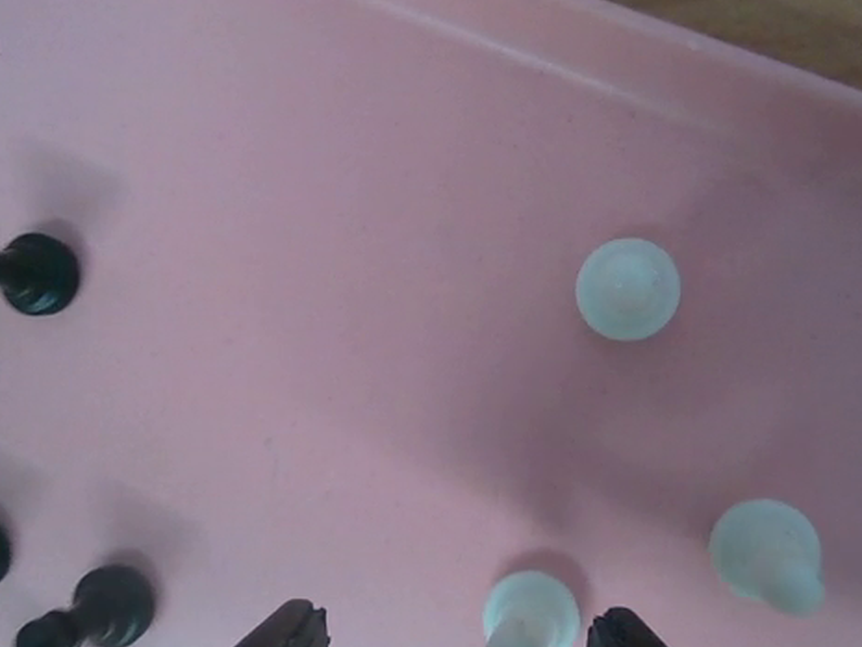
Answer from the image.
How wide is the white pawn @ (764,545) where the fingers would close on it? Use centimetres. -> roughly 1.5 centimetres
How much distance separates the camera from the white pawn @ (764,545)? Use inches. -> It's roughly 4.1 inches from the lens.
